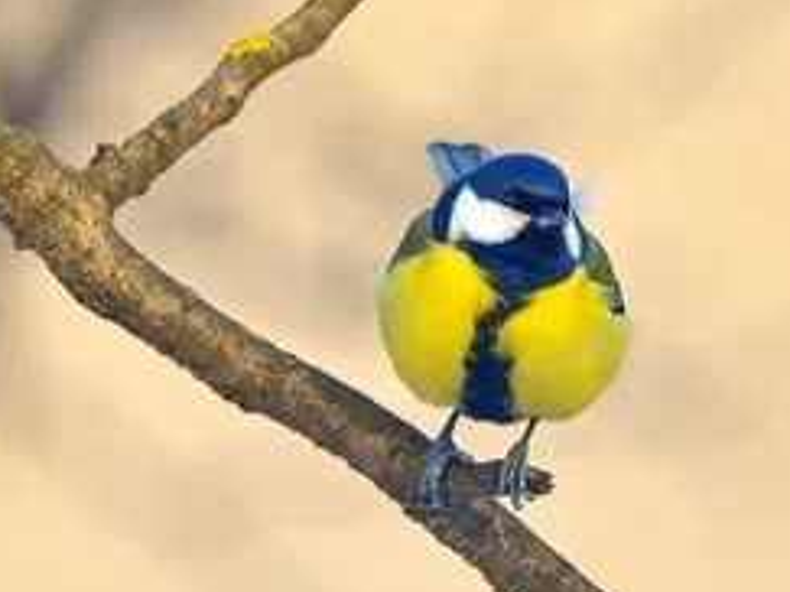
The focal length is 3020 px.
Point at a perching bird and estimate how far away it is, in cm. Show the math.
Pixel: (499, 307)
Edge pixels: (502, 154), (502, 492)
Apparent size = 492 - 154 = 338 px
True size ~ 8.3 cm
Distance = focal length * true size / apparent size = 3020 * 8.3 / 338 = 74.2 cm
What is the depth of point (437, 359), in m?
0.744
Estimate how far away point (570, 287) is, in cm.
74.2
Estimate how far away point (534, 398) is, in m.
0.746
